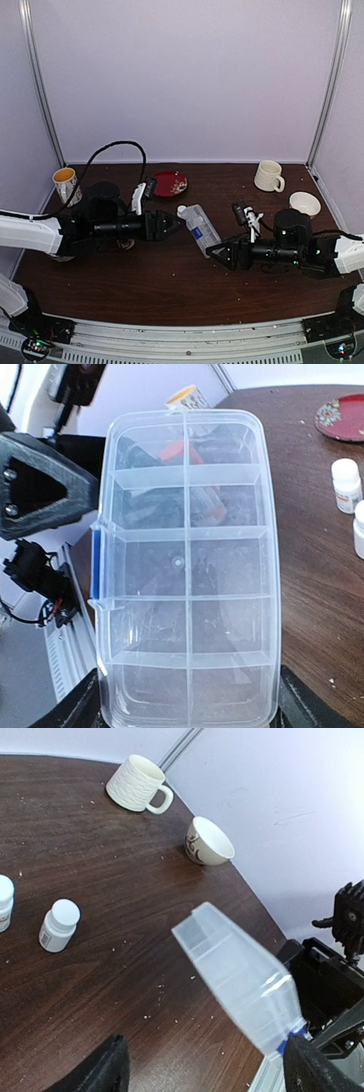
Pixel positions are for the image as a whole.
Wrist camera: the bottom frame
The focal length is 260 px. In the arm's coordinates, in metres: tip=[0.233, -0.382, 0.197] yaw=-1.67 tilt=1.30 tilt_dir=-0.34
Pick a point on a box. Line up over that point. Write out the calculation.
Box: at (239, 982)
Spot straight below the gripper: (82, 1076)
Gap right in the picture ≈ -0.008 m, ignoring height (the point only appears right of the landing spot because of the viewpoint)
Gap up in the picture ≈ 0.018 m
Picture right, in the arm's axes = (cos(yaw), sin(yaw)) = (cos(-1.67), sin(-1.67)) = (-0.099, -0.995)
Picture up, in the arm's axes = (-sin(yaw), cos(yaw)) = (0.995, -0.099)
Move = gap right × picture right + gap up × picture up = -0.008 × (-0.099, -0.995) + 0.018 × (0.995, -0.099) = (0.019, 0.006) m
New position = tip + move = (0.233, -0.382) + (0.019, 0.006) = (0.252, -0.376) m
Distance to move = √(0.019² + 0.006²) = 0.01992 m
Lined up to begin with (within 0.02 m)? 0.01992 < 0.02, so yes
